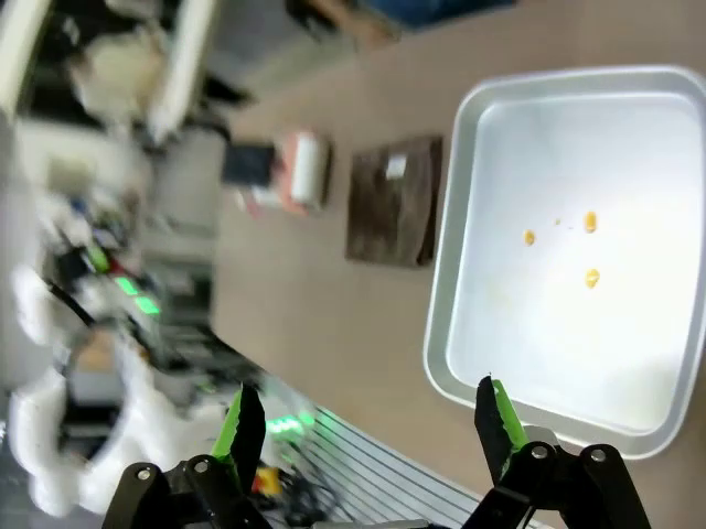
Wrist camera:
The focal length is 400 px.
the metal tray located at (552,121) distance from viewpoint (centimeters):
37
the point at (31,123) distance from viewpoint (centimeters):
381
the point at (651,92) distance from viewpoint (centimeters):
28
